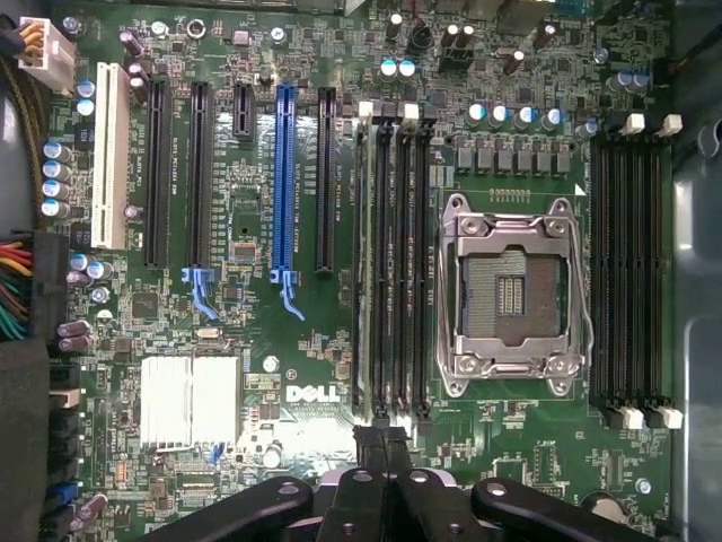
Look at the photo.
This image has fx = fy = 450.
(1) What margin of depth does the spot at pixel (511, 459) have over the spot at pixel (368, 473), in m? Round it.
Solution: Looks like 0.13 m.
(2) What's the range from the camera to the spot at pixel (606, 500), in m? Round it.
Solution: It's about 0.23 m away.
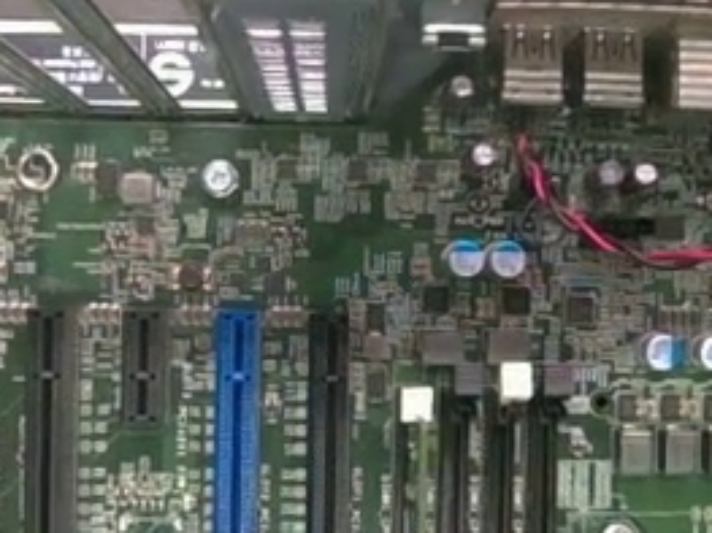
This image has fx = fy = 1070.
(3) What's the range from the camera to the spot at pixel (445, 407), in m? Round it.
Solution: It's about 0.24 m away.
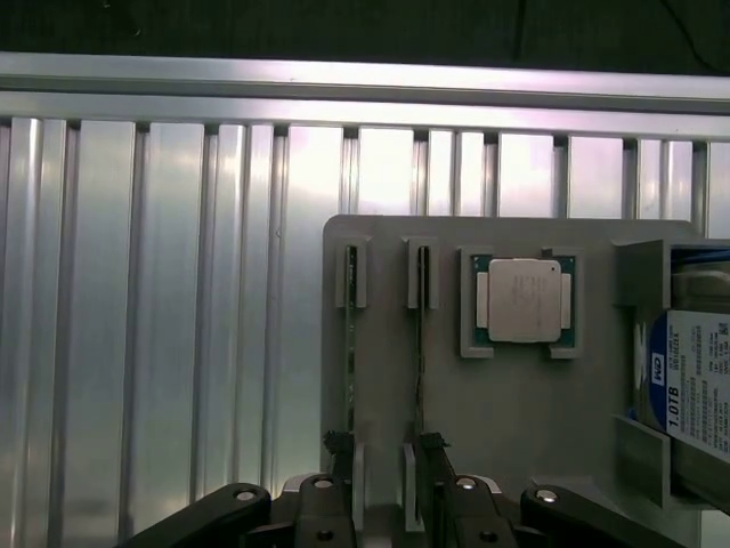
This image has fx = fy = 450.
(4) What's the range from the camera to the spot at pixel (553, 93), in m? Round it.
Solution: It's about 0.26 m away.
